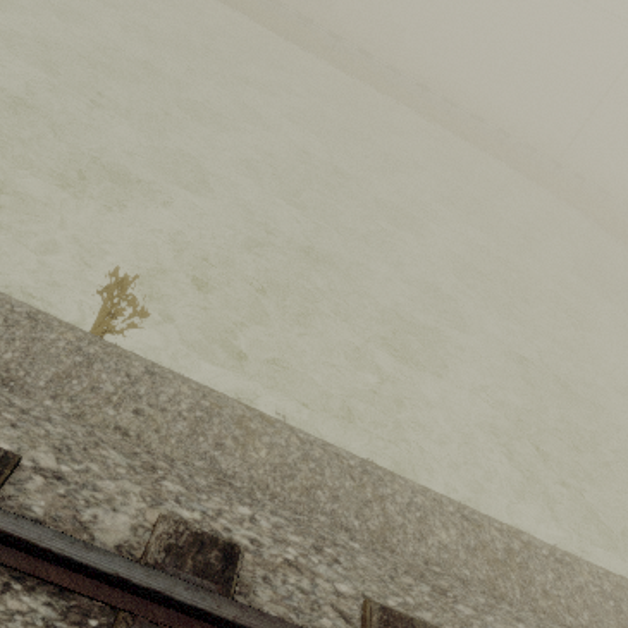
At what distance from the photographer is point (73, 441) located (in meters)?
3.77

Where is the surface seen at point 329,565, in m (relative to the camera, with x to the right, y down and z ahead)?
(0.12, 1.60, 3.94)

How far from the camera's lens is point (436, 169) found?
20708 mm

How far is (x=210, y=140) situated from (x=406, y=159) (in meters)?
9.58

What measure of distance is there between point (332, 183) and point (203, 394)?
33.0 ft

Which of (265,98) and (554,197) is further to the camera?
(554,197)

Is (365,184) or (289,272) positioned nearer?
(289,272)

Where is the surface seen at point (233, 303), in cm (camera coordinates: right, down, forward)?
(-112, -21, 798)

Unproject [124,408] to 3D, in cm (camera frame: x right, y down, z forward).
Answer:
(-136, 64, 429)

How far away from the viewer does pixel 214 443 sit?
444 centimetres

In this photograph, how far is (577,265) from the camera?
61.1 ft

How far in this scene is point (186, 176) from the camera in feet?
34.0

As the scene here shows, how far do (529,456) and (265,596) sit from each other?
5931mm

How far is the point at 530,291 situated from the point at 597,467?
20.3 ft

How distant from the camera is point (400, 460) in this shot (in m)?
7.09

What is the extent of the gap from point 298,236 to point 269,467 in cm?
672

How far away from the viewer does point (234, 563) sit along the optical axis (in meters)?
3.58

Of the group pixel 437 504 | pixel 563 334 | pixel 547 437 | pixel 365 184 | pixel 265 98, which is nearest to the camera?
pixel 437 504

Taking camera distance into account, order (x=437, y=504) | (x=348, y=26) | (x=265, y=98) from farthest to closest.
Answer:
(x=348, y=26)
(x=265, y=98)
(x=437, y=504)

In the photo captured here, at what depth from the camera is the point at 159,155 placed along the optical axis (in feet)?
34.4

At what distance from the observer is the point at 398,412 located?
308 inches

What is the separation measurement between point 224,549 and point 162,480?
0.60 metres
